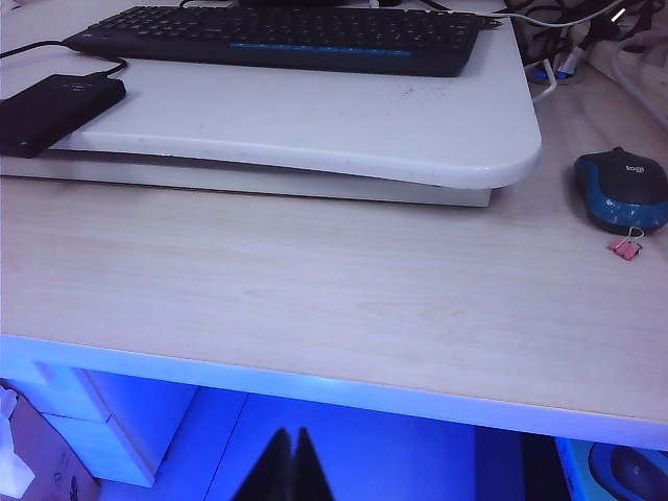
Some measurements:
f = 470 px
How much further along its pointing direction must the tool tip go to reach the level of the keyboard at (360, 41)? Approx. 42.2 cm.
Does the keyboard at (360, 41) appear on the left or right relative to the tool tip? Right.
